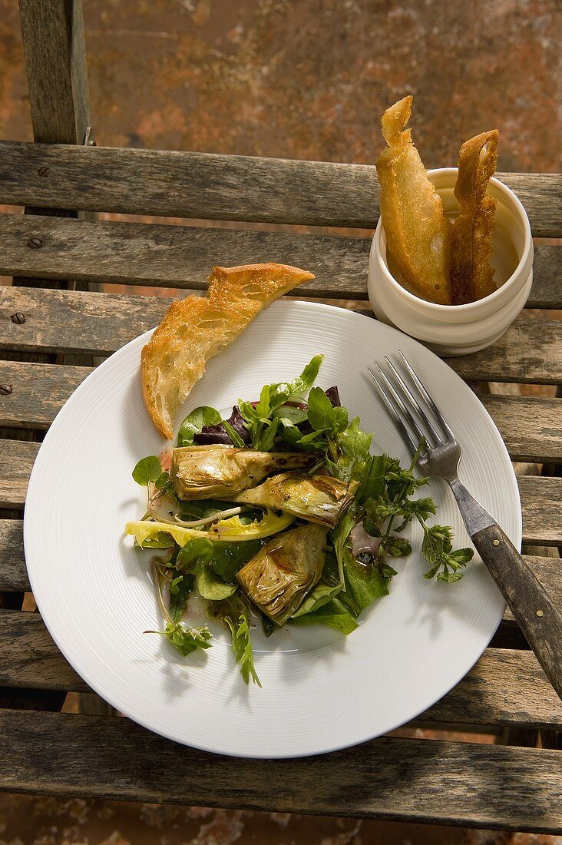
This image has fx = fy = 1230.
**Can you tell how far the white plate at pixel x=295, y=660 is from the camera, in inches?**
24.5in

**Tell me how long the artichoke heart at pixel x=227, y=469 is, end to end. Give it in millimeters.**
74mm

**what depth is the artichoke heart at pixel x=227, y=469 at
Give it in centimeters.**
63.1cm

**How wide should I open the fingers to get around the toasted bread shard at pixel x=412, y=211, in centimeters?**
3.2cm

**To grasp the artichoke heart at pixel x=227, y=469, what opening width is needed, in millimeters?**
26mm

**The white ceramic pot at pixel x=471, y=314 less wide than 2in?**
no

